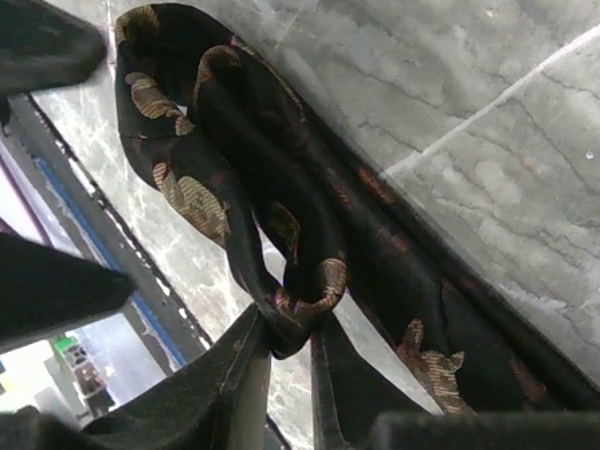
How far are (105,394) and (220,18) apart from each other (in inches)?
31.41

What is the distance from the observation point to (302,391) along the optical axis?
0.767 feet

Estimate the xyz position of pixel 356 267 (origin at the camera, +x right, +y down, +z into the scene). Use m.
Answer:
(0.013, 0.010, 0.135)

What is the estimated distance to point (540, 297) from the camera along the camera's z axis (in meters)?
0.112

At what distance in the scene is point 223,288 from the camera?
0.250 m

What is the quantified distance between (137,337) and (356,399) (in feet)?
1.264

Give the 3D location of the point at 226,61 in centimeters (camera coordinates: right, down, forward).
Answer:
(-1.8, -3.9, 14.2)

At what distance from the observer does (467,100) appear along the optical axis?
10.5cm

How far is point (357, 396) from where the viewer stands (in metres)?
0.085

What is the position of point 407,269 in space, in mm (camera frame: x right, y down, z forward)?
(23, 9, 124)

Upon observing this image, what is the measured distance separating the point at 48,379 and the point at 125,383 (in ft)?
1.645

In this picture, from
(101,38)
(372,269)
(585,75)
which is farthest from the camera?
(372,269)

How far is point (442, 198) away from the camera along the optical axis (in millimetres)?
121

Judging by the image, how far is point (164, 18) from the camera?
148 mm

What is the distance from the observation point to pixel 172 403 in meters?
0.082

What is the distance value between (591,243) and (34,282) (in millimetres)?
155

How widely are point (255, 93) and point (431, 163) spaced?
4.7cm

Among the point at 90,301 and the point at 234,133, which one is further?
the point at 90,301

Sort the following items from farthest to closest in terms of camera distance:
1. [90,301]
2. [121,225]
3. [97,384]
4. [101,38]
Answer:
[97,384]
[121,225]
[90,301]
[101,38]

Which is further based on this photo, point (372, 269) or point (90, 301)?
point (90, 301)

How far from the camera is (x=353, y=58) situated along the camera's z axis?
0.406 ft

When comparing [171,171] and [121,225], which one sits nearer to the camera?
[171,171]
